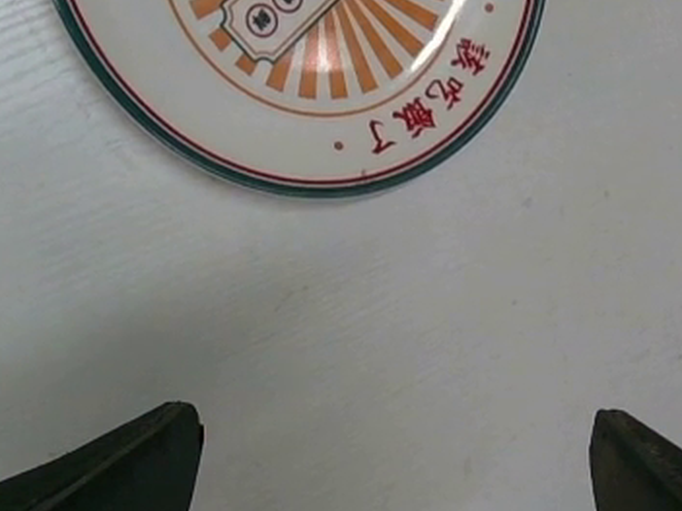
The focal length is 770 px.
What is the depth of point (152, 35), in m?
0.258
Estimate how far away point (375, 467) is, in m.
0.332
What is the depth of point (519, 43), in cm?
30.3
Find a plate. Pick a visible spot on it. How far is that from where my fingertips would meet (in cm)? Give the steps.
Where the fingertips would meet: at (391, 421), depth: about 14.9 cm
Plate: at (313, 28), depth: about 27.8 cm
Forward = object depth - fingertip depth = 27.8 - 14.9 = 12.9 cm
Right of the fingertips: about -3.3 cm
Down from the fingertips: about -12.9 cm
Total distance = sqrt(forward^2 + right^2 + down^2) = sqrt(12.9^2 + (-3.3)^2 + (-12.9)^2) = 18.5 cm
